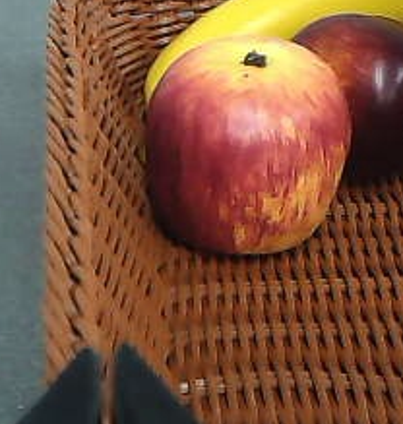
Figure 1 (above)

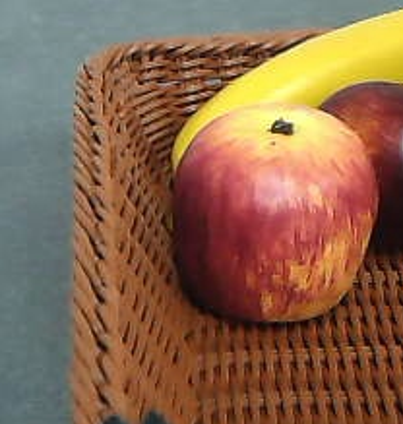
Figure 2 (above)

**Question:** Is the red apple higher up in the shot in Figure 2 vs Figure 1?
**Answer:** No.

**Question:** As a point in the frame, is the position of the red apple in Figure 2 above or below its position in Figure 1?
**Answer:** Below.

